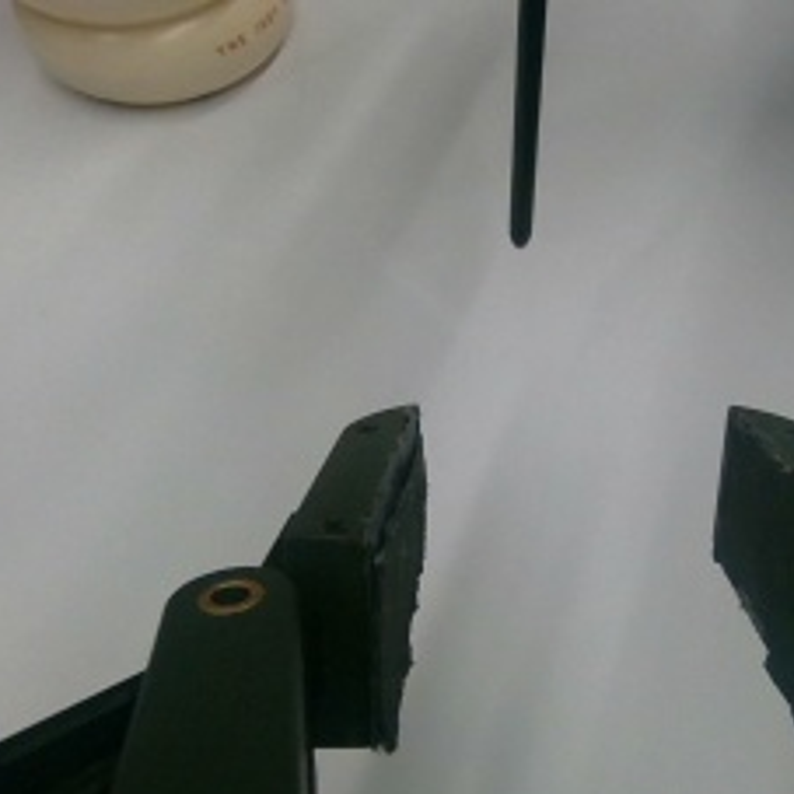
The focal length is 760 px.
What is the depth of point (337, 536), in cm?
7.3
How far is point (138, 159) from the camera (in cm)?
27.1
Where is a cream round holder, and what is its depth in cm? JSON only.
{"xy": [134, 50], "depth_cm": 25.9}
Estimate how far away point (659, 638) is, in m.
0.194
